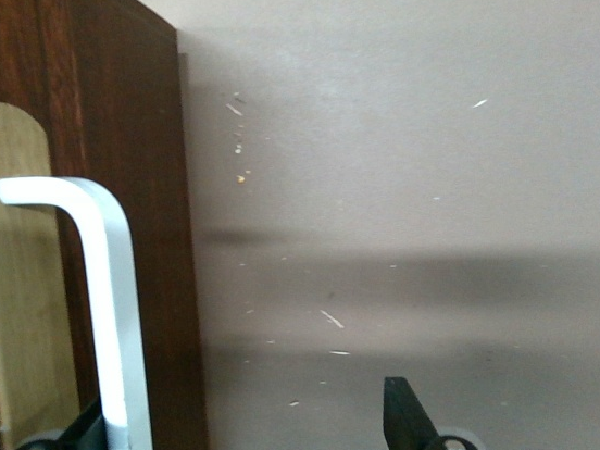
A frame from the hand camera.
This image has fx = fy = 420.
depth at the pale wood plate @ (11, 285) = 12 centimeters
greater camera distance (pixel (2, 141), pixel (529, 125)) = pixel (529, 125)
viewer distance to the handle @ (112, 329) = 12 centimeters
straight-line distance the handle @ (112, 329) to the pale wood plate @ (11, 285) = 4 centimeters
